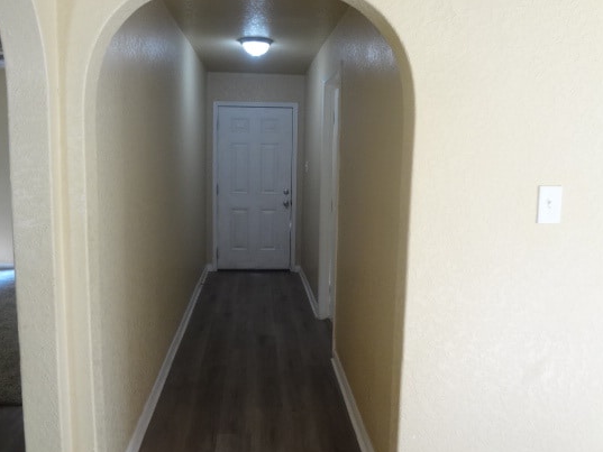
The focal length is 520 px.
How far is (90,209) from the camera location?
170 centimetres

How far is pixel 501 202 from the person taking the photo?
1.68 metres

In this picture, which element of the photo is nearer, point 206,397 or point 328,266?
point 206,397

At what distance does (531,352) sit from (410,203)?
0.66m

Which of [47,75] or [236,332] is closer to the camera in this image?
[47,75]

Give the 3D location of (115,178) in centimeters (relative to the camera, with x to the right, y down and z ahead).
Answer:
(-74, -19, 204)

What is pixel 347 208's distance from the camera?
3.00 m

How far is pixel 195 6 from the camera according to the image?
3041 millimetres

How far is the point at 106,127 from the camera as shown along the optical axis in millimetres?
1904

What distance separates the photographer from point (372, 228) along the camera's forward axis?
7.66 ft

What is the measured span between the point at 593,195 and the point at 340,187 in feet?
5.65

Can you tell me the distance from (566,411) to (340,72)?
2291 millimetres

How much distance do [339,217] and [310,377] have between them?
101 cm

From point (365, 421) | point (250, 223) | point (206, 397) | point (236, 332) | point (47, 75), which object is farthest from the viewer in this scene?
point (250, 223)

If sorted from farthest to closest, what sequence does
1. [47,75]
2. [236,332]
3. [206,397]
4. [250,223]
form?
[250,223] → [236,332] → [206,397] → [47,75]

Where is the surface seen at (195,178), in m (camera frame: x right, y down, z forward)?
(-0.98, -0.44, 4.83)

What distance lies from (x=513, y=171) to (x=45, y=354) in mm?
1585

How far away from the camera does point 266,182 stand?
5949 millimetres

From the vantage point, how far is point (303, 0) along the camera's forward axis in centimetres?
289

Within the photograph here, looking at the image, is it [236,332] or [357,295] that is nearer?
[357,295]

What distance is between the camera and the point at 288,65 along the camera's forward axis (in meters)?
5.14

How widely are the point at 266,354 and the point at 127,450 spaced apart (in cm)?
143

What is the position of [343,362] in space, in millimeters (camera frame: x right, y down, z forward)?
(247, 817, 3161)
